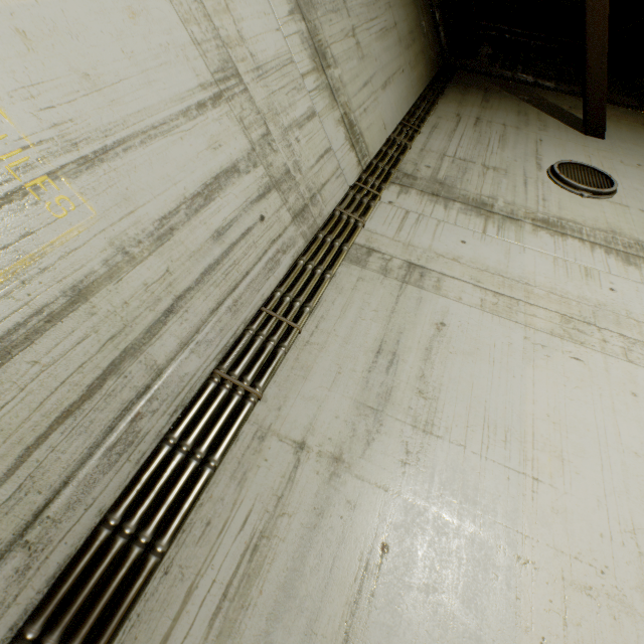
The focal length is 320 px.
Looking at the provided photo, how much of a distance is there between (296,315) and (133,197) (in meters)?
1.23

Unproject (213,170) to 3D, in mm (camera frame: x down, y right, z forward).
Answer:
(-994, -710, 2113)

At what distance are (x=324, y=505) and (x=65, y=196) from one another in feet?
6.32

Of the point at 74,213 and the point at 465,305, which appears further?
the point at 465,305

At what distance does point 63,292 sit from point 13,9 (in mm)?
1192

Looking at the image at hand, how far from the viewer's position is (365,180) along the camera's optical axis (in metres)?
3.56

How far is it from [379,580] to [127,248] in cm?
203

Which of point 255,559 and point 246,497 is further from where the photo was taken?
point 246,497

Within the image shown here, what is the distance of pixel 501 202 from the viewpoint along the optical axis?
3709 millimetres

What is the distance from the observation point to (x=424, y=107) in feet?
17.1

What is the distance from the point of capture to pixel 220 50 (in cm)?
221

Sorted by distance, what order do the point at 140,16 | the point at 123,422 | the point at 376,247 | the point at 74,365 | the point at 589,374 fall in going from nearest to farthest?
the point at 74,365 < the point at 123,422 < the point at 140,16 < the point at 589,374 < the point at 376,247

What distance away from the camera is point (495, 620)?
144cm

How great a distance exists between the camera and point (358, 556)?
1538mm

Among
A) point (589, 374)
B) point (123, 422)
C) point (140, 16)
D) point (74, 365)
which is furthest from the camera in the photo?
point (589, 374)

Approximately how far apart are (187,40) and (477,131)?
455cm

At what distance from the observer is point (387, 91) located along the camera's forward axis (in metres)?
4.53

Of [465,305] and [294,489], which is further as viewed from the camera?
[465,305]

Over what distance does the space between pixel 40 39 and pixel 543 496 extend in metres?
3.34

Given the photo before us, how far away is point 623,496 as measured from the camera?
71.8 inches

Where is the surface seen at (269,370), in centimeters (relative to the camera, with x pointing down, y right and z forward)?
(31, -33, 204)

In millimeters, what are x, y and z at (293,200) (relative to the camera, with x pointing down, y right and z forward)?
(-1034, -245, 2746)

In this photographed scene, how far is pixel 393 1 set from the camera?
16.1 ft
